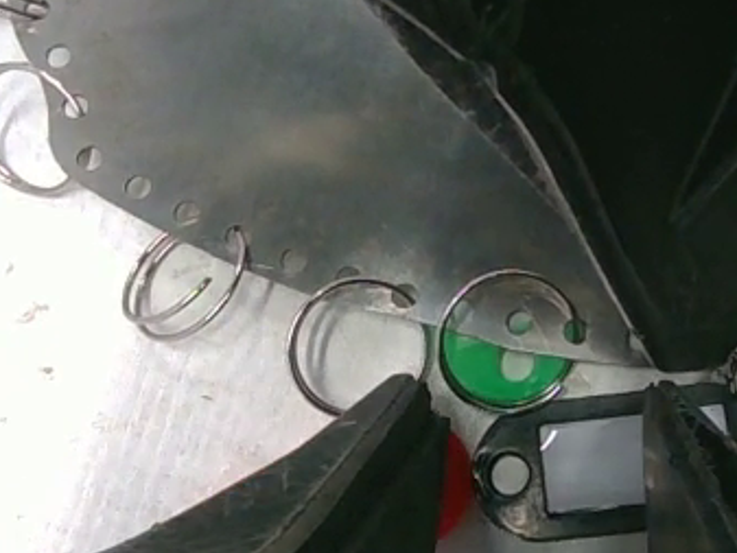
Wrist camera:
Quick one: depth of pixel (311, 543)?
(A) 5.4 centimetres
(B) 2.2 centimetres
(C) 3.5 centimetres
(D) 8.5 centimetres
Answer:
(D)
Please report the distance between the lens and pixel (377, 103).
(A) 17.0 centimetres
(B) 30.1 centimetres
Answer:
(A)
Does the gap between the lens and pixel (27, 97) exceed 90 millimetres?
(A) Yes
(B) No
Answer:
(A)
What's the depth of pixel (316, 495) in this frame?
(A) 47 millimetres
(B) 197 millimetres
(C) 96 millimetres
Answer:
(C)
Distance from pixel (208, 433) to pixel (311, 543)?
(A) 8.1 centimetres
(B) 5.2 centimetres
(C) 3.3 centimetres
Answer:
(A)
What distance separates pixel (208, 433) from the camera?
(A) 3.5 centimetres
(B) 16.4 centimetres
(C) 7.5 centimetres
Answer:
(B)
